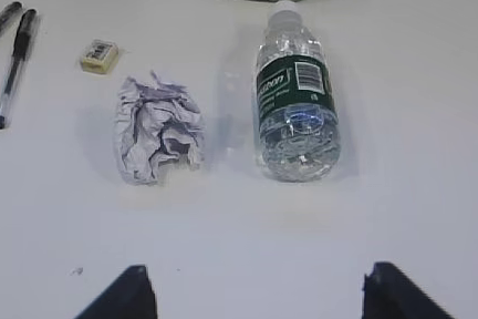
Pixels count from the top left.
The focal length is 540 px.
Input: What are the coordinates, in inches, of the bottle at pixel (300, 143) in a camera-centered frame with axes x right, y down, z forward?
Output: (1.0, -0.6, 15.0)
